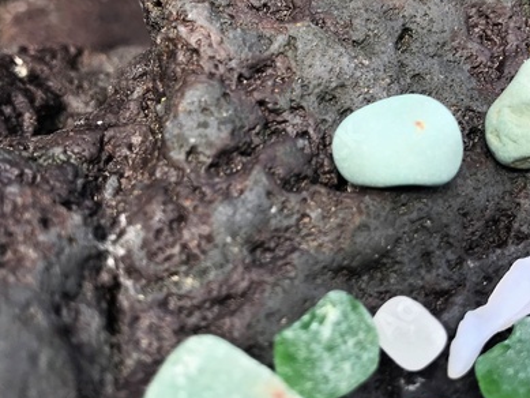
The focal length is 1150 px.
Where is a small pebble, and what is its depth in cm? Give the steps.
Position in the image: (399, 143)
Edges: (333, 149), (461, 138)
Size in pixels = sqrt((461 - 333)**2 + (149 - 138)**2) = 128 px
True size ~ 2.3 cm
Depth = focal length * true size / size in pixels = 1150 * 2.3 / 128 = 20.7 cm
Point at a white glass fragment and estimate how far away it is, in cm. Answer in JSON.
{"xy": [499, 312], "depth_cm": 21.2}
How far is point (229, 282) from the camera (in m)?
0.201
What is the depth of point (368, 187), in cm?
20.8
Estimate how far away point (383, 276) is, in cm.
20.9
